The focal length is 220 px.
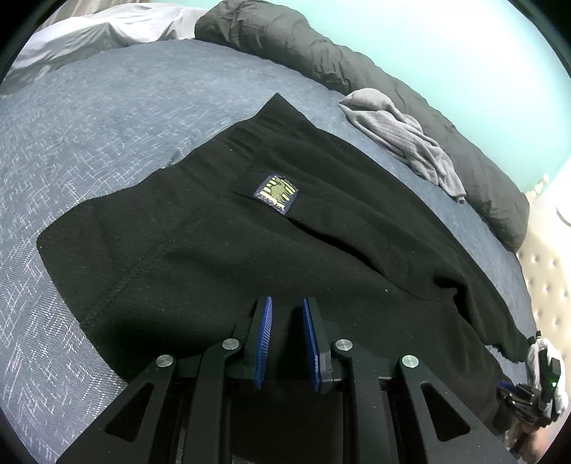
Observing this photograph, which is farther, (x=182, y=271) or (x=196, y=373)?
(x=182, y=271)

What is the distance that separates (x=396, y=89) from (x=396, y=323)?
0.801 meters

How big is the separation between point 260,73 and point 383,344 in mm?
607

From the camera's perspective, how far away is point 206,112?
9.02 inches

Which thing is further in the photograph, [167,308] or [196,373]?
[167,308]

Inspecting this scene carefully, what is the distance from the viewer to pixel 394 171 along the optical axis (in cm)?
39.6

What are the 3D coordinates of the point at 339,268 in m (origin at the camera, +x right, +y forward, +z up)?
(0.037, 0.151, -0.018)

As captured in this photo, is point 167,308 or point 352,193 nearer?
point 167,308

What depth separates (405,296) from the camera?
0.169m

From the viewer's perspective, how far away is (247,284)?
0.121 metres

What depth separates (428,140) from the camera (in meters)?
0.472

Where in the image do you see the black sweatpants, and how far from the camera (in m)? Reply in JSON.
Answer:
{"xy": [249, 250], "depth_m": 0.130}

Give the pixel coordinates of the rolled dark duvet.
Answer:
(321, 46)

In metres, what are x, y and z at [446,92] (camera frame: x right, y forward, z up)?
(0.729, 0.613, 0.684)

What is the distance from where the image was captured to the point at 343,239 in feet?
0.543

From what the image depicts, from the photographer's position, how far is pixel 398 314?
0.505 ft

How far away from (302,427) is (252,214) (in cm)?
13.8

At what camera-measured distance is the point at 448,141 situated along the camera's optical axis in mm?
611

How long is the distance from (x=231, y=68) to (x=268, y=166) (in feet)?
1.403
